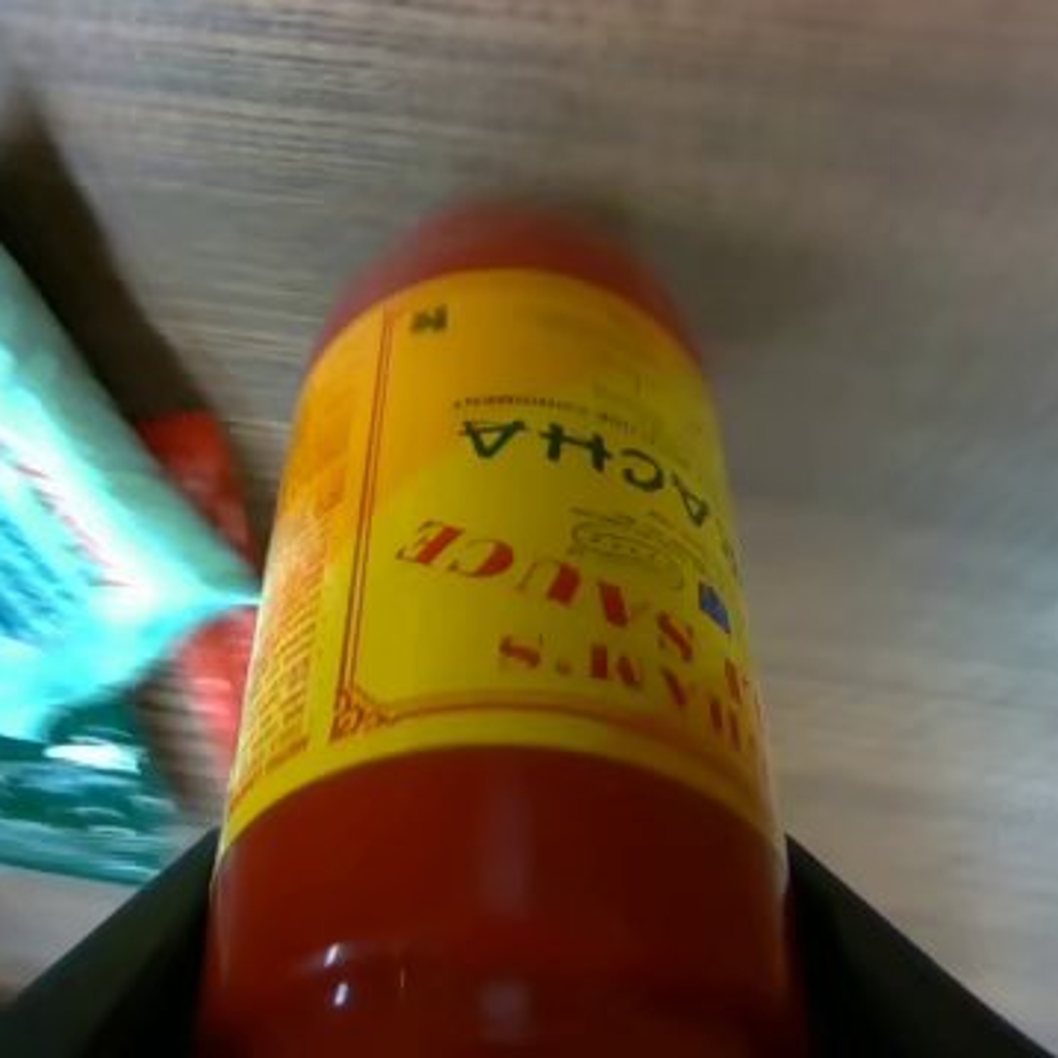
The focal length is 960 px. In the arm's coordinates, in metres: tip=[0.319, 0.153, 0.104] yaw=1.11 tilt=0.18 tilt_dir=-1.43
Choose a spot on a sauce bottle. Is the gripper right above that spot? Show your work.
Sauce bottle: at (499, 529)
Going straight down, the gripper lands at: (591, 408)
Error right in the image ~ -0.001 m
Error up in the image ~ 0.038 m, ignoring height (the point only appears below the landing spot because of the viewpoint)
Image right, in the arm's axes = (cos(yaw), sin(yaw)) = (cos(1.11), sin(1.11)) = (0.445, 0.896)
Image up, in the arm's axes = (-sin(yaw), cos(yaw)) = (-0.896, 0.445)
Move = error right * image right + error up * image up = -0.001 * (0.445, 0.896) + 0.038 * (-0.896, 0.445) = (-0.034, 0.016) m
Goal = tip + move = (0.319, 0.153) + (-0.034, 0.016) = (0.285, 0.169) m
Distance to move = sqrt((-0.034)**2 + 0.016**2) = 0.038 m
Lined up (within 0.02 m)? 0.038 >= 0.02, so no
